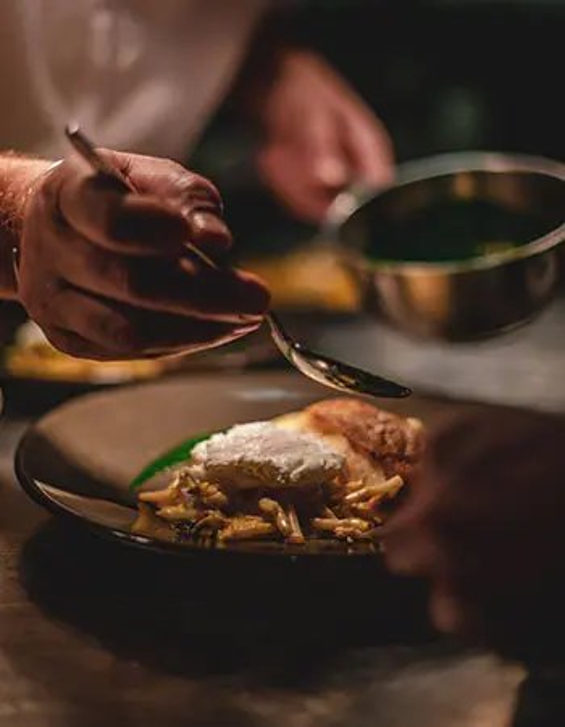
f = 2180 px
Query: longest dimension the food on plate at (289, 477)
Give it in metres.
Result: Approximately 0.14 metres.
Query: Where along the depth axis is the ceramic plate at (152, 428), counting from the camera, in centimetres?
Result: It's about 116 centimetres away.
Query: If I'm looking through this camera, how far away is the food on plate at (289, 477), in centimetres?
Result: It's about 103 centimetres away.
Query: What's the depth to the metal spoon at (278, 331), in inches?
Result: 41 inches or so.
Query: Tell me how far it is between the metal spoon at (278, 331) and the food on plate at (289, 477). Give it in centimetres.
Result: Estimated: 7 centimetres.
